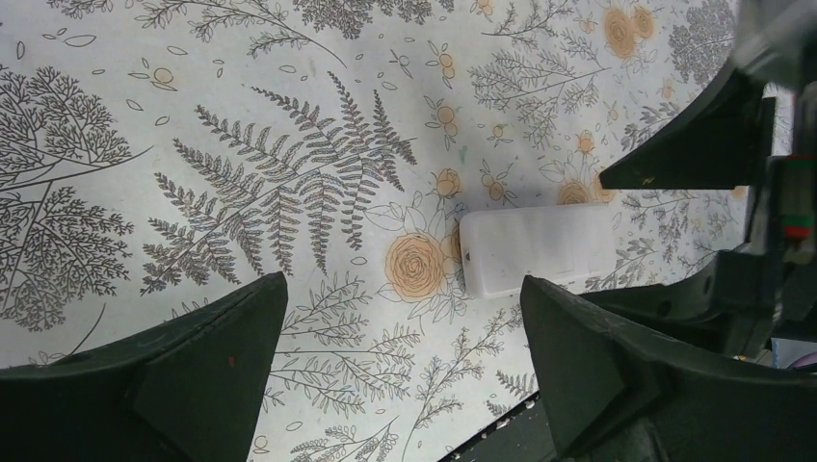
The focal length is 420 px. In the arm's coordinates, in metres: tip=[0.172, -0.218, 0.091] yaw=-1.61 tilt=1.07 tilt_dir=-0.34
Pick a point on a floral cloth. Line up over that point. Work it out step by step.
Floral cloth: at (245, 139)
Spot straight below the gripper: (330, 286)
Gap right in the image ≈ -0.047 m
Gap up in the image ≈ 0.072 m
Image right, in the arm's axes = (cos(yaw), sin(yaw)) = (cos(-1.61), sin(-1.61)) = (-0.039, -0.999)
Image up, in the arm's axes = (-sin(yaw), cos(yaw)) = (0.999, -0.039)
Move = gap right × image right + gap up × image up = -0.047 × (-0.039, -0.999) + 0.072 × (0.999, -0.039) = (0.074, 0.044) m
Goal = tip + move = (0.172, -0.218) + (0.074, 0.044) = (0.246, -0.174) m
Distance to move = √(0.074² + 0.044²) = 0.086 m
Lined up before moving (within 0.02 m)? 0.086 ≥ 0.02, so no
